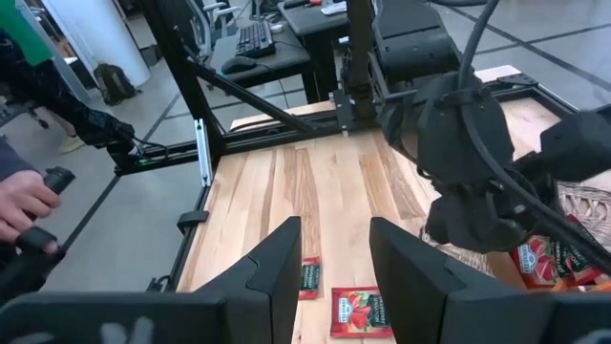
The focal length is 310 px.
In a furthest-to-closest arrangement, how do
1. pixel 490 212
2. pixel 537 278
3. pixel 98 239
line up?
pixel 98 239
pixel 537 278
pixel 490 212

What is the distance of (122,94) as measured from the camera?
392.4cm

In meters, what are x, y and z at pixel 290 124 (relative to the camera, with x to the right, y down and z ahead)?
(-0.036, -0.115, 0.727)

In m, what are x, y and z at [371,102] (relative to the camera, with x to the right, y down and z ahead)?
(0.147, -0.158, 0.692)

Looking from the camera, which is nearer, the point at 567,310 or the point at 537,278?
the point at 567,310

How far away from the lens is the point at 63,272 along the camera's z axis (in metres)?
1.794

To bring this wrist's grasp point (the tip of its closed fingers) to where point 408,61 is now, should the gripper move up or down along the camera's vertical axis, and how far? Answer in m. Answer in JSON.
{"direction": "up", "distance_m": 0.118}

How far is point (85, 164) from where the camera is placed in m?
2.835

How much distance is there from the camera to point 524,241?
0.245 meters

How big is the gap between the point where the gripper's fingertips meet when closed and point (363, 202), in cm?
44.3

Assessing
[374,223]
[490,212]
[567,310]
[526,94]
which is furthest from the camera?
[526,94]

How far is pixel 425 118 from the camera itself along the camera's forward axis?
216 millimetres

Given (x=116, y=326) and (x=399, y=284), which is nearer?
(x=116, y=326)

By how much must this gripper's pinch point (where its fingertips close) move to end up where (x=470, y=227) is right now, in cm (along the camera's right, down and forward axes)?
(13.0, 2.8, 15.5)

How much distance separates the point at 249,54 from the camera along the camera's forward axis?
3.550ft

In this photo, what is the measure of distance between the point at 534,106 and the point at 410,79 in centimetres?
53.9

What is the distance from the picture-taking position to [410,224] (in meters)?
0.483

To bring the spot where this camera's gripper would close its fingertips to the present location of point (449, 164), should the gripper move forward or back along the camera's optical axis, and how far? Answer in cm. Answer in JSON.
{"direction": "forward", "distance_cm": 10.9}

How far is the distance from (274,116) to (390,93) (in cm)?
46.0

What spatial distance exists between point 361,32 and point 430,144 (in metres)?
0.401

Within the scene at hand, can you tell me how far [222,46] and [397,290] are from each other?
1.340 meters

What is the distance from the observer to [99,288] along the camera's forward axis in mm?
1645

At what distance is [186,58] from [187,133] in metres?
2.354

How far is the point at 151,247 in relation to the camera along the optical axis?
71.09 inches

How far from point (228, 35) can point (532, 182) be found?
4.536ft

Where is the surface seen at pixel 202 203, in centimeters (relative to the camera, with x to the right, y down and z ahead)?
(-21.2, 6.0, 63.4)

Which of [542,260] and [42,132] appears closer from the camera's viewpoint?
[542,260]
